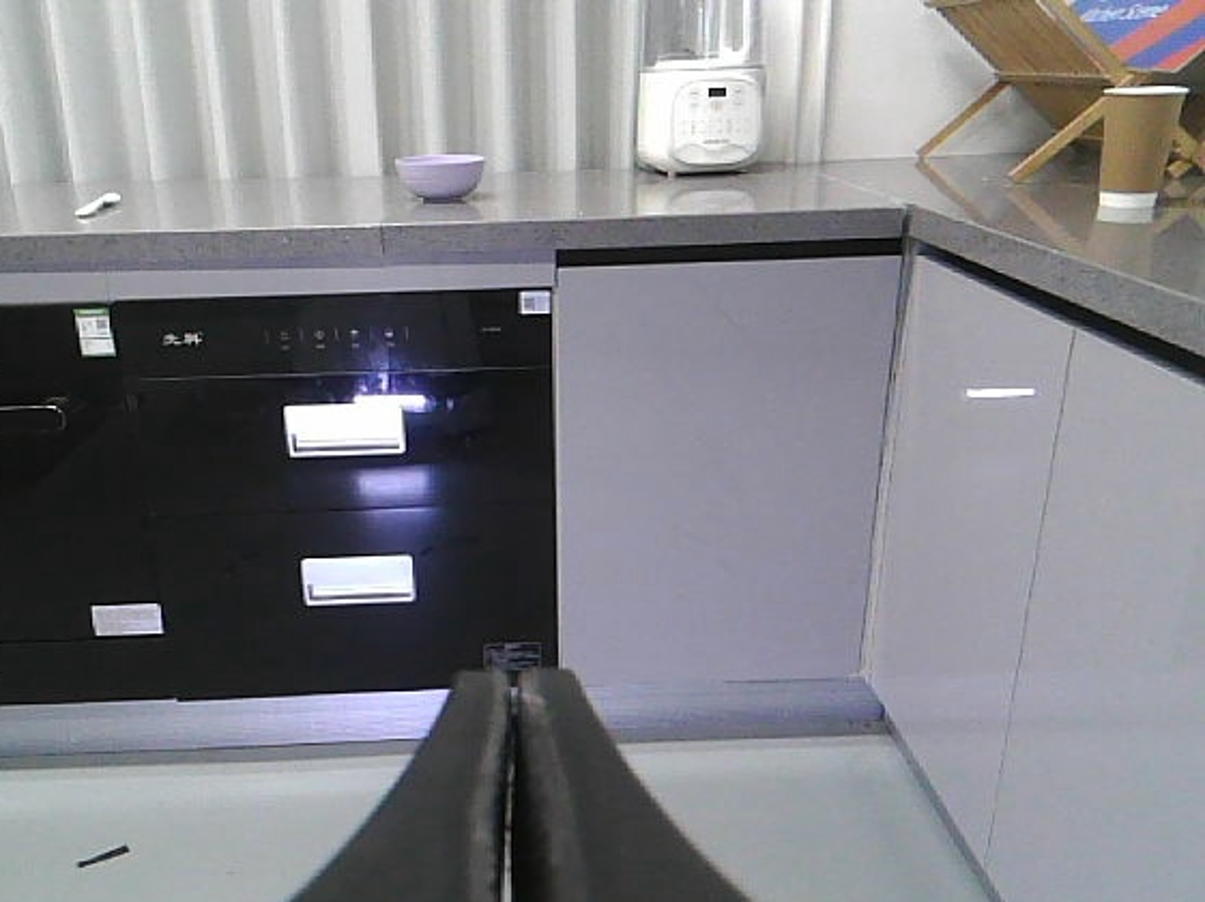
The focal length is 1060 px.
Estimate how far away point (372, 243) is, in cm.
137.0
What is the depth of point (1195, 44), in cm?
147.4
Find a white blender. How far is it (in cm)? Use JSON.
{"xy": [701, 91], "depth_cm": 169.6}
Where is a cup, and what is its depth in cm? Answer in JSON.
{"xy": [1141, 112], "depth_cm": 119.9}
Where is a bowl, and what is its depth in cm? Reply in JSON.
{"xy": [439, 177], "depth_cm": 154.7}
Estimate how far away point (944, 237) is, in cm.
127.3
